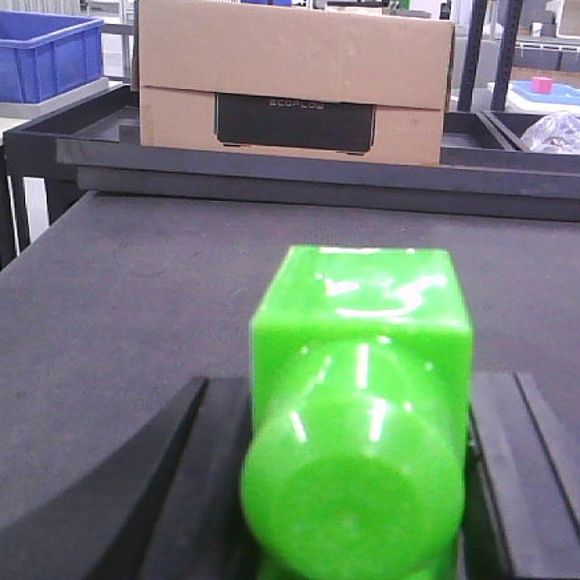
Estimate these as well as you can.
Operator: What is the real-world size of the cardboard box at its longest? Round it. Write numbers in words.
Robot: forty-five centimetres
Operator: Could you figure out which of the blue bin and the cardboard box is farther away?
Robot: the blue bin
Operator: How much is the width of the cardboard box? Round it. Write numbers in words.
Robot: twenty-one centimetres
